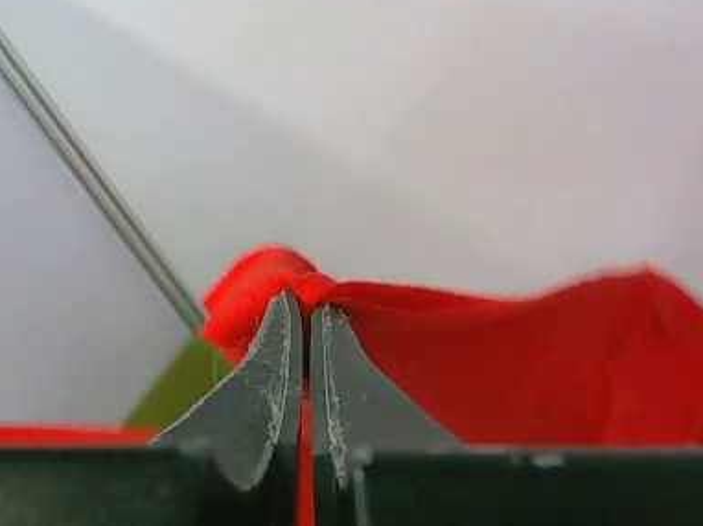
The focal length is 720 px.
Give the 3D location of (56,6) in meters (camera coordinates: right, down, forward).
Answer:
(-0.373, -0.324, 0.869)

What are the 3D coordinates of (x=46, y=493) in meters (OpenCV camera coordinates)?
(-0.014, 0.011, 0.033)

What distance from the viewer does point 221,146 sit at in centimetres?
91.6

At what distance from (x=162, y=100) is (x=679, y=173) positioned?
1.995 feet

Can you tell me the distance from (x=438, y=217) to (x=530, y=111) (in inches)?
7.22

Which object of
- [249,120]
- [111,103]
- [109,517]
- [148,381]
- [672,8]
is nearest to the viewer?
[109,517]

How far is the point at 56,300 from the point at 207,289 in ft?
0.754

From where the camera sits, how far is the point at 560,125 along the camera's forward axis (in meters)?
0.718

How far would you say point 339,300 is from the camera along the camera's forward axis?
0.148 m

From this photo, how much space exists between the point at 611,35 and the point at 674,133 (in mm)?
113

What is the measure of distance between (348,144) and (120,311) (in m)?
0.481

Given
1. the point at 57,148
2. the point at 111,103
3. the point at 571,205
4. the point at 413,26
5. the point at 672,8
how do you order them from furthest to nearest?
the point at 57,148 → the point at 111,103 → the point at 571,205 → the point at 413,26 → the point at 672,8

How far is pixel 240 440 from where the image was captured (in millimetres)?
80

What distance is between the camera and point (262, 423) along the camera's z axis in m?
0.086

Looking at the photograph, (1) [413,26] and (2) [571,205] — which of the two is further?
(2) [571,205]

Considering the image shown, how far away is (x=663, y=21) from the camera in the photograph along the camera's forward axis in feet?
2.022

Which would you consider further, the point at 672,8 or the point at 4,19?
the point at 4,19

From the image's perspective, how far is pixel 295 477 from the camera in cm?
7.3

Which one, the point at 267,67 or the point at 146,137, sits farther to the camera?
the point at 146,137

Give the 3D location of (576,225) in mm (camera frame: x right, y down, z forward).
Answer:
(242, -42, 785)

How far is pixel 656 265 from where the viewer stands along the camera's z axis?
77.9 centimetres

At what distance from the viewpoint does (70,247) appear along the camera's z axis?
1.028m

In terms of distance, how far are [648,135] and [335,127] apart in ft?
1.095
